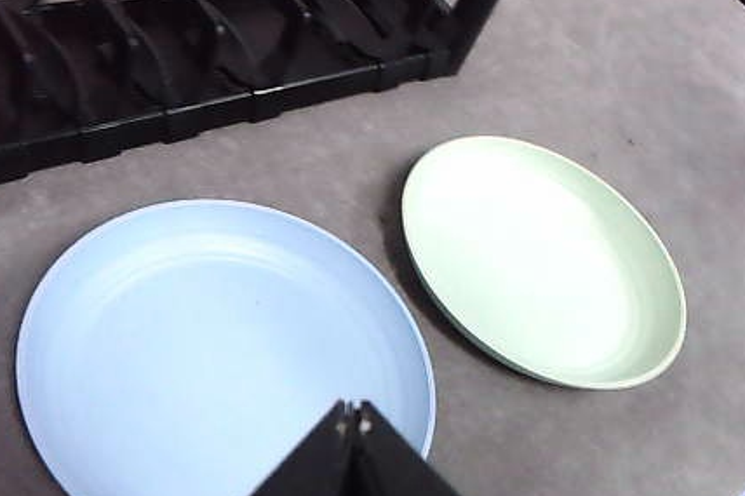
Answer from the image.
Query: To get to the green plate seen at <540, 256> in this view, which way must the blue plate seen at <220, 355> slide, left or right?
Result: Right
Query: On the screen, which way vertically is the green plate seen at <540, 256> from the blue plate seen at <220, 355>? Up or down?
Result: Up
